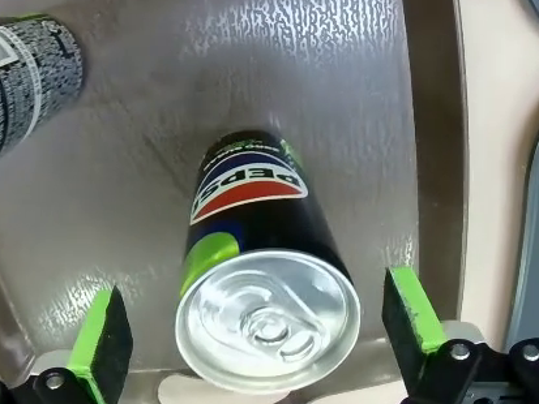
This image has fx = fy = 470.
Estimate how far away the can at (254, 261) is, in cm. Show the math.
Physical span ≈ 4.6 cm
Edge pixels: (187, 252), (349, 275)
Span in pixels = √((349 - 187)² + (275 - 252)²) = 164 px
Depth = focal length × physical span / span in pixels = 470 × 4.6 / 164 = 13.2 cm
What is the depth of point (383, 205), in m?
0.239
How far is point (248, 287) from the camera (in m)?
0.120
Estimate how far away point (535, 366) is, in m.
0.078
